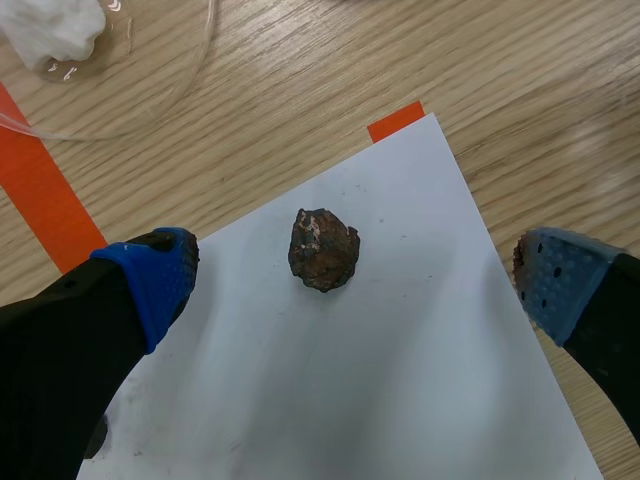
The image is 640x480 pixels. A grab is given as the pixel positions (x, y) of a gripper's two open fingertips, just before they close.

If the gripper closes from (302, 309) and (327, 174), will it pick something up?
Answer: Yes

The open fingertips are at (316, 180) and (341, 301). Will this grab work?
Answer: Yes

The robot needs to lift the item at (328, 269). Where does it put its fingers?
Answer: [[256, 257], [393, 233]]

